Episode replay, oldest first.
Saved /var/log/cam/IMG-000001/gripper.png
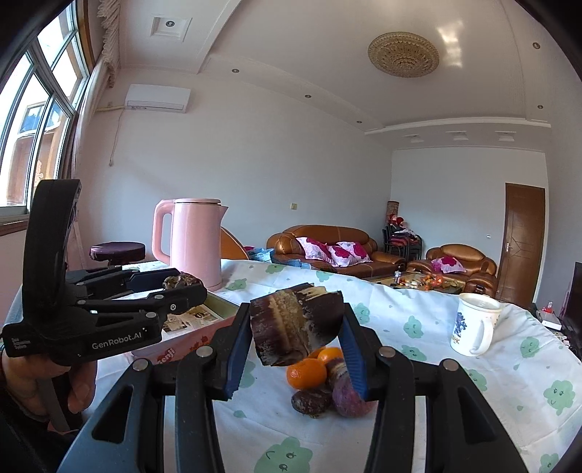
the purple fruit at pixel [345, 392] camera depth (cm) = 18.0
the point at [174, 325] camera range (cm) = 32.8
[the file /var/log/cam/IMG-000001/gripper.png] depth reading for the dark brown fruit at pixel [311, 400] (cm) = 18.5
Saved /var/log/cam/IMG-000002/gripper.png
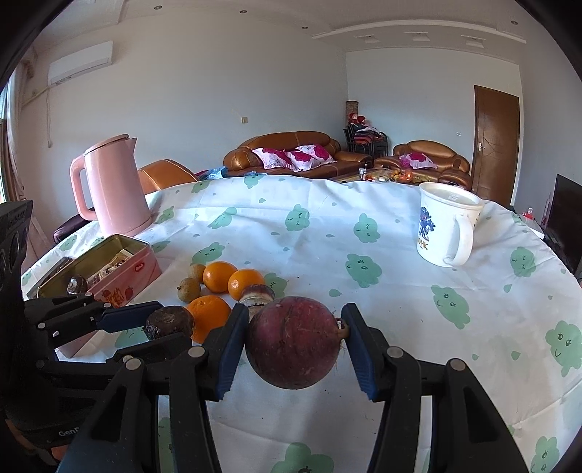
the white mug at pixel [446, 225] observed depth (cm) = 22.6
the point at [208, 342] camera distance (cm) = 8.6
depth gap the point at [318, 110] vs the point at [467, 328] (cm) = 320.4
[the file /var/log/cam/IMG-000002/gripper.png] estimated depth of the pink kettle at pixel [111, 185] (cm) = 34.0
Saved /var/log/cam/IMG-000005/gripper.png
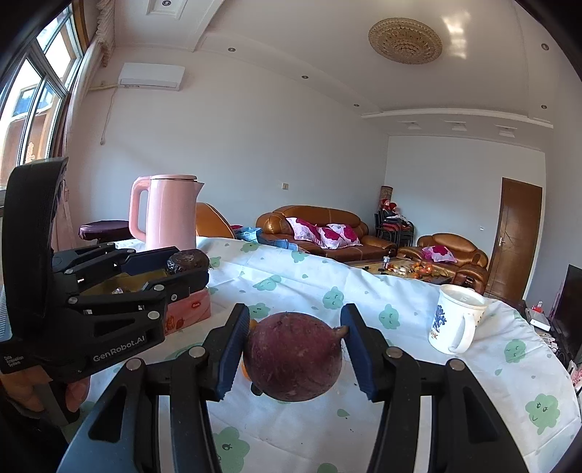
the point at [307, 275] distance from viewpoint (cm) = 49.5
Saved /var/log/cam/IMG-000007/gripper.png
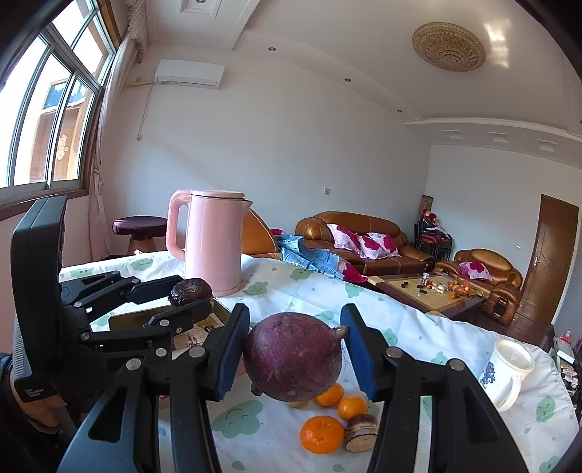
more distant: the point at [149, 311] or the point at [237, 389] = point at [149, 311]
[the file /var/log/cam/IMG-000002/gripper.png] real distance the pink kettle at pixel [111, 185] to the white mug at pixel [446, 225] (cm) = 59.2
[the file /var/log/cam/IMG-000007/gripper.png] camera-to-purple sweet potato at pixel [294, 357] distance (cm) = 8.6
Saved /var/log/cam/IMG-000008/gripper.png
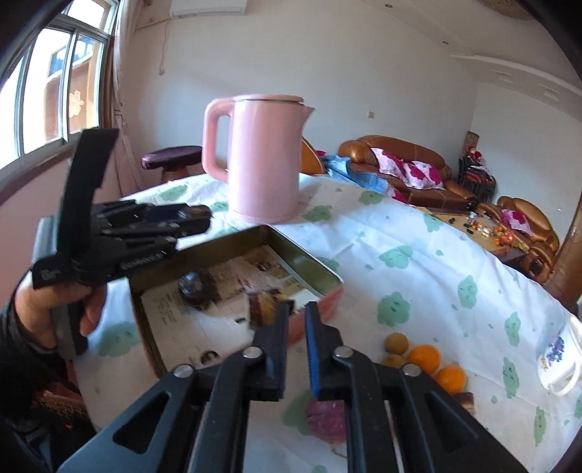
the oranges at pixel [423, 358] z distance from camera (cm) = 17.2
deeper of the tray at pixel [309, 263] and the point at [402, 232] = point at [402, 232]
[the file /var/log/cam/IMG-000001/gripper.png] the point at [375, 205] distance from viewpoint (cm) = 425.0
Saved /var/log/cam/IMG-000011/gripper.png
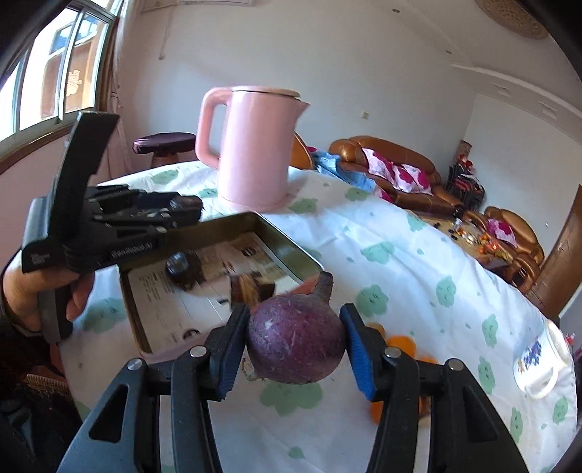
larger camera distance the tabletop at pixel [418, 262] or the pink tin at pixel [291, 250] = tabletop
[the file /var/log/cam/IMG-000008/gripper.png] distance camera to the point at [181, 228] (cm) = 17.6
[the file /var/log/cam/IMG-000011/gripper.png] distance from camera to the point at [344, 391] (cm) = 17.2
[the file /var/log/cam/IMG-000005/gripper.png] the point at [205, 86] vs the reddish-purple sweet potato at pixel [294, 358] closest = reddish-purple sweet potato at pixel [294, 358]
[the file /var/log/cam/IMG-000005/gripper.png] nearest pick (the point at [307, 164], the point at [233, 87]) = point at [233, 87]
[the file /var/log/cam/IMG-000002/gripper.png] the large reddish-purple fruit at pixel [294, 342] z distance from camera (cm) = 9.0
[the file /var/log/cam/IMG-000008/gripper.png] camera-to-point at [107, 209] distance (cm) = 16.1
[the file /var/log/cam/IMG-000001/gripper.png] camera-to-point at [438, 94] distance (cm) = 201.8
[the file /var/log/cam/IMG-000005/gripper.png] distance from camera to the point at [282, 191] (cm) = 309.4
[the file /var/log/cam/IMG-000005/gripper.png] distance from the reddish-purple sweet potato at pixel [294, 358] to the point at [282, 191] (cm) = 313.9
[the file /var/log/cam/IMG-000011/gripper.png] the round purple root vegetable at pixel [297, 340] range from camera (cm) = 8.7
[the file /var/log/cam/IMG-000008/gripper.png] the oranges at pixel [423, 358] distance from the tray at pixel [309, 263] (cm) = 16.8
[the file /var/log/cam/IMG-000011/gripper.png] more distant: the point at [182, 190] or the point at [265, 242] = point at [182, 190]
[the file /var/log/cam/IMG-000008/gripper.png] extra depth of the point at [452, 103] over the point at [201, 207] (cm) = 221.8
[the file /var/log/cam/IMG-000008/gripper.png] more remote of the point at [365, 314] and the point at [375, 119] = point at [375, 119]
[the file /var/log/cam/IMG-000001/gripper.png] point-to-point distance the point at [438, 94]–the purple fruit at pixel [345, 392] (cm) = 351.6
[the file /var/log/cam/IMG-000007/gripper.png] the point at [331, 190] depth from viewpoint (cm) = 305.4
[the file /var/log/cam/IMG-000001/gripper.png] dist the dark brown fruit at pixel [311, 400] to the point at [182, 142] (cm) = 277.1
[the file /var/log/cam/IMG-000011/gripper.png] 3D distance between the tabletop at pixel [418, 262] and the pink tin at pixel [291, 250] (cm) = 23.8
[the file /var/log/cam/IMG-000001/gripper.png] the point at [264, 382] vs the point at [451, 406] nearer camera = point at [451, 406]
